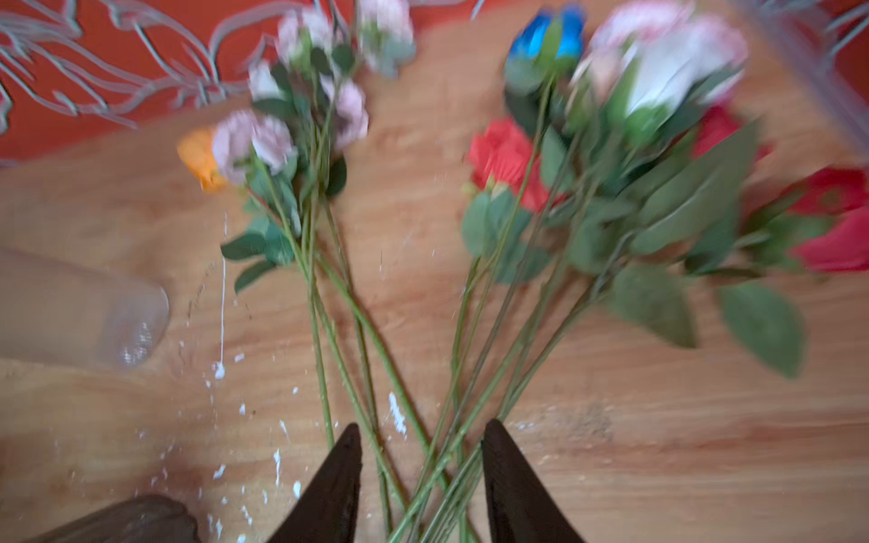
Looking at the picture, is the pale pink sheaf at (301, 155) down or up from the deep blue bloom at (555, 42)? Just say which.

Down

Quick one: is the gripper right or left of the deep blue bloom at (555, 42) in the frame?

Left

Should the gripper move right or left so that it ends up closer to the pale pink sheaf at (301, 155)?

Left

